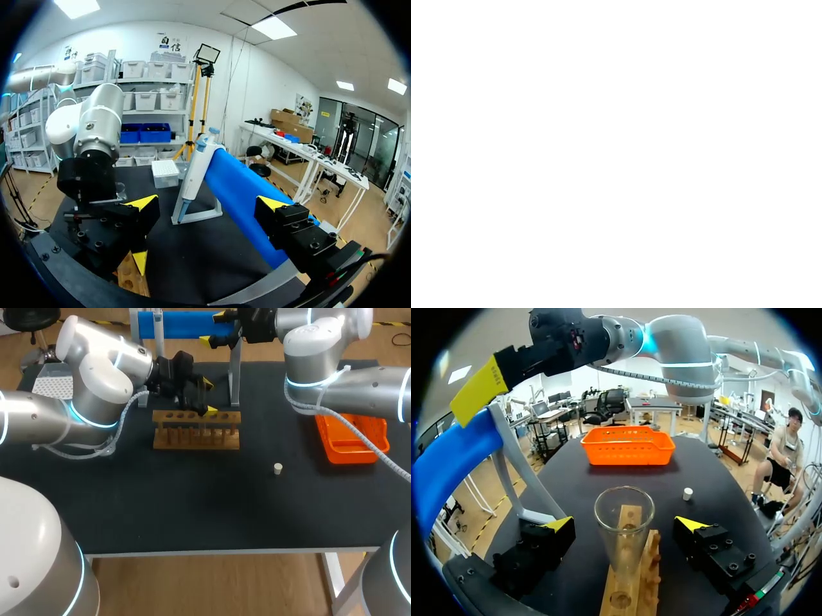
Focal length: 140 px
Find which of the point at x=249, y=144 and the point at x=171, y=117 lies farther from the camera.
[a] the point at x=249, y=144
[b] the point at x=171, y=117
[a] the point at x=249, y=144
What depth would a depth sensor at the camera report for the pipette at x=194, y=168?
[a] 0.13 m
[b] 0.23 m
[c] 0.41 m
[b] 0.23 m
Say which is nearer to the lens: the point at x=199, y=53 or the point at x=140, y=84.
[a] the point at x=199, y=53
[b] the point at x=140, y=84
[a] the point at x=199, y=53
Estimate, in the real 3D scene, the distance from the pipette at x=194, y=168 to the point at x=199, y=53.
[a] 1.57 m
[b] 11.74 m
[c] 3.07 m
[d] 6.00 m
[a] 1.57 m
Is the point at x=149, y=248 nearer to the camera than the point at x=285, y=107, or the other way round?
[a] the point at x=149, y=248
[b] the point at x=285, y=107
[a] the point at x=149, y=248
